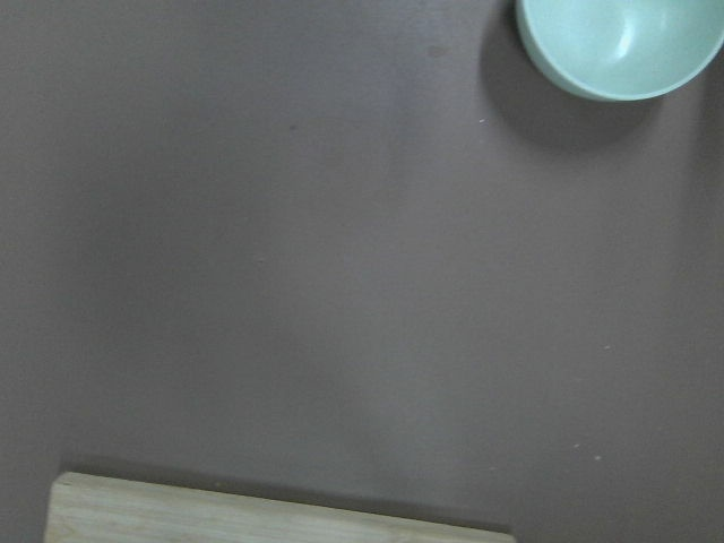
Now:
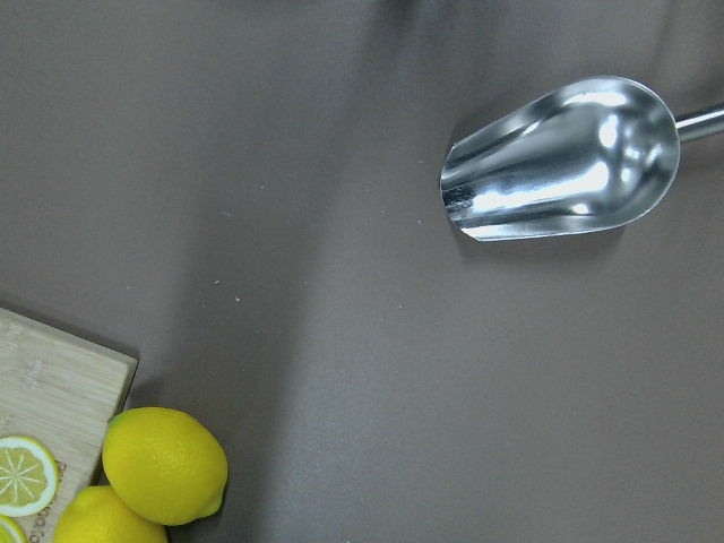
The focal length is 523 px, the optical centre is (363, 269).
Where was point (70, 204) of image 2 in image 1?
[426, 399]
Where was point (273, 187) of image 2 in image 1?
[619, 344]
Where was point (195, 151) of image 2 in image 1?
[539, 325]
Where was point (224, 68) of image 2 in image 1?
[556, 240]
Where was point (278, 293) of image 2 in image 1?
[638, 443]
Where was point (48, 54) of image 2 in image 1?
[381, 259]
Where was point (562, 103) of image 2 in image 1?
out of view
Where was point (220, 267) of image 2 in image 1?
[579, 430]
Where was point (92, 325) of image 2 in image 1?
[464, 510]
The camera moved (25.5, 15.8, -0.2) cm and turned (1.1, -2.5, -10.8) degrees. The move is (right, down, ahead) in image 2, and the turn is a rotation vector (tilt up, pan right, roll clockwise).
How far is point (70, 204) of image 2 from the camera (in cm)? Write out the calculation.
Match in image 1: (426, 399)
Lens distortion: small
With the camera's turn undone = (426, 399) rotated by (-1.1, 2.5, 10.8) degrees = (423, 422)
Parallax in x = 423 − 70 = 353 px
Pixels from centre = 423 − 363 = 60 px
Depth = (focal length × move right − pixels from centre × move ahead) ÷ parallax = (523 × 25.5 − 60 × (-0.2)) ÷ 353 = (13336.5 − (-12)) ÷ 353 = 13348.5 ÷ 353 = 37.8 cm
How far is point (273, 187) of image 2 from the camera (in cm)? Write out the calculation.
Match in image 1: (619, 344)
Lens distortion: small
With the camera's turn undone = (619, 344) rotated by (-1.1, 2.5, 10.8) degrees = (629, 406)
Parallax in x = 629 − 273 = 356 px
Pixels from centre = 629 − 363 = 266 px
Depth = (focal length × move right − pixels from centre × move ahead) ÷ parallax = (523 × 25.5 − 266 × (-0.2)) ÷ 356 = (13336.5 − (-53.2)) ÷ 356 = 13389.7 ÷ 356 = 37.6 cm
